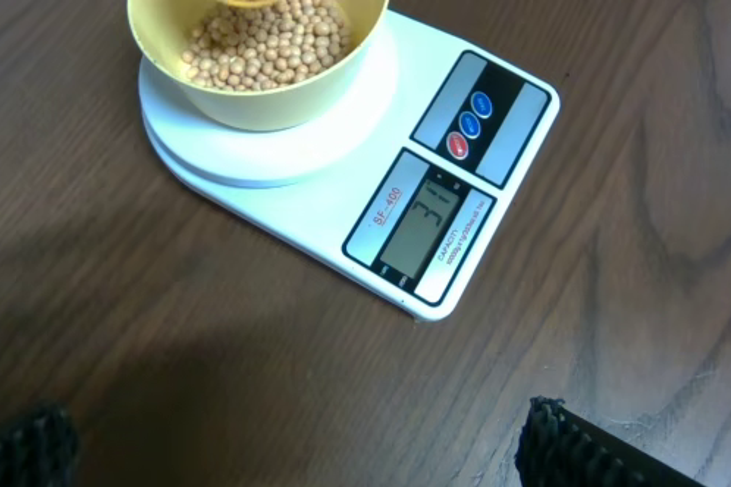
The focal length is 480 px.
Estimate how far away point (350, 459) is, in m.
0.223
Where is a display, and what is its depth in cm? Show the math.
Pixel: (433, 207)
Opposite edges: (402, 218), (436, 238)
Span in pixels = √((436 - 402)² + (238 - 218)²) = 39 px
Physical span ≈ 2.0 cm
Depth = focal length · physical span / span in pixels = 480 · 2.0 / 39 = 24.6 cm
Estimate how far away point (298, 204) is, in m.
0.247
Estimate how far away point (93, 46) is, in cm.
32.1
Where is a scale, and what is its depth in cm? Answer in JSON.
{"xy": [380, 185], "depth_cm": 24.7}
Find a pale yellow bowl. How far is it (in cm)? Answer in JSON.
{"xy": [279, 109], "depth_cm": 21.4}
